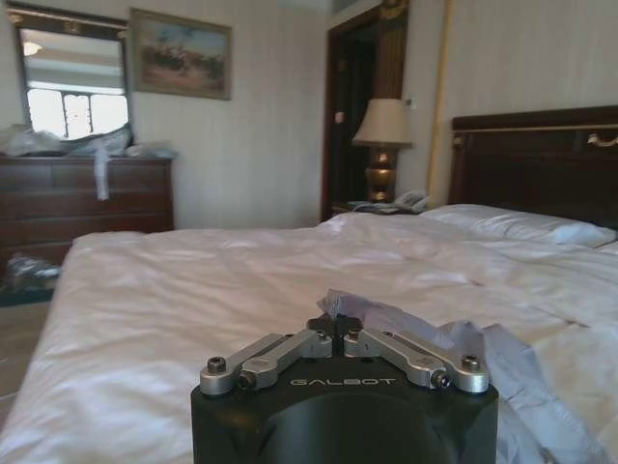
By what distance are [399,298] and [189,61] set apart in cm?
309.1

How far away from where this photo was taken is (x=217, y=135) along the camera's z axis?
349.4 cm

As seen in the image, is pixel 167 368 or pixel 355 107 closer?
pixel 167 368

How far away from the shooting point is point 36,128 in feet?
9.215

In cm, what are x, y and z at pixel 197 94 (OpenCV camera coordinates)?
(-99.3, -125.3, 332.8)

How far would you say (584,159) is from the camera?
5.793ft

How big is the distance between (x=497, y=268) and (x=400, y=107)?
1.821 meters

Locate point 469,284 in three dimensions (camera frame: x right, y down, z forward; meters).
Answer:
(0.446, 0.133, 1.063)

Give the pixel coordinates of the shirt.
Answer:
[454, 343]

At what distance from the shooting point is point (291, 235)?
168.4 cm

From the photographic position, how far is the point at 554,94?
6.264ft

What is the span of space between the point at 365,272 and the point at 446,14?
213.7 cm

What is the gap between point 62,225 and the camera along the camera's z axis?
103.79 inches

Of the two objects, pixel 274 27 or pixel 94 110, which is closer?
pixel 94 110

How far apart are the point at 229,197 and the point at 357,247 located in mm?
2440

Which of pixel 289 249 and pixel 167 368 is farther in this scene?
pixel 289 249

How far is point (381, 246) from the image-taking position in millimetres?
1509

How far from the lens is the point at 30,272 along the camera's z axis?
2539 millimetres
